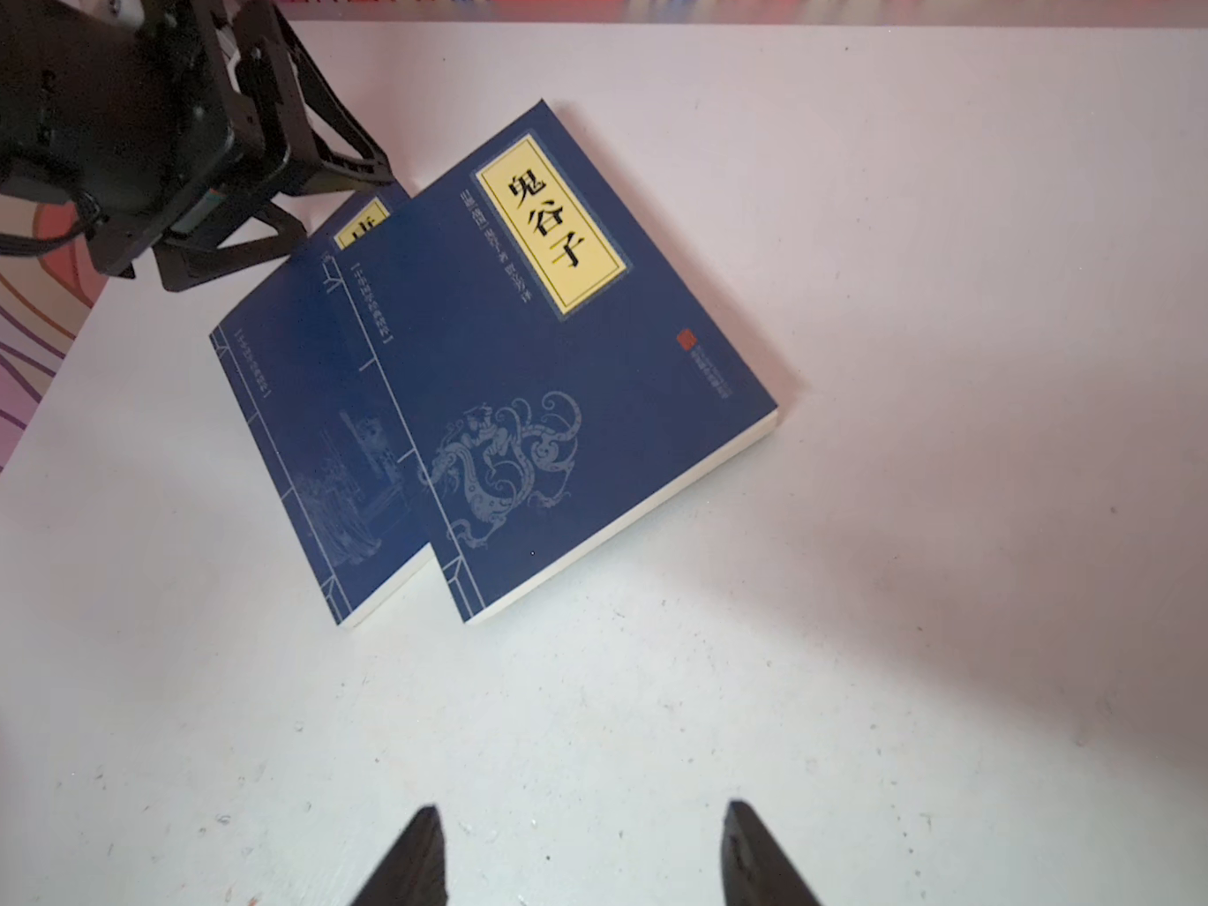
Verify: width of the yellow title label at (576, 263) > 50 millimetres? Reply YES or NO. NO.
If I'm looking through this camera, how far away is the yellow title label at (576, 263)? ~252 millimetres.
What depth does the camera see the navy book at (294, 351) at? ~294 millimetres.
